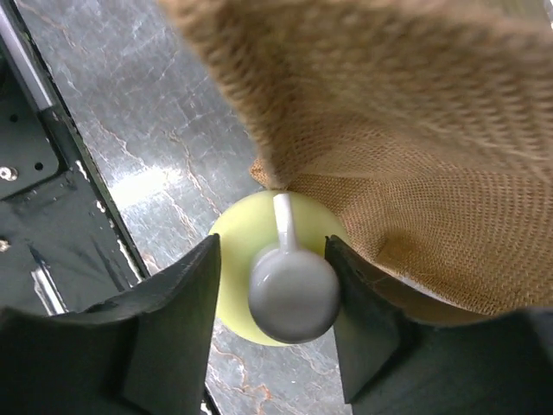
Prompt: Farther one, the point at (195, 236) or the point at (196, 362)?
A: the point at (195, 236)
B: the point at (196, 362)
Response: A

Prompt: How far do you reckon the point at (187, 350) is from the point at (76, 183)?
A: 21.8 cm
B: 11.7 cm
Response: A

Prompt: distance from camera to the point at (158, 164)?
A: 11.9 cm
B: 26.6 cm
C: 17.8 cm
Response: B

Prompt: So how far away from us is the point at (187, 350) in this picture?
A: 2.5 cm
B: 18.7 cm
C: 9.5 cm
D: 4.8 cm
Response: C

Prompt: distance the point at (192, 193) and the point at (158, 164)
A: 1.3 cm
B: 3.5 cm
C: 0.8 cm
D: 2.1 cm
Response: B

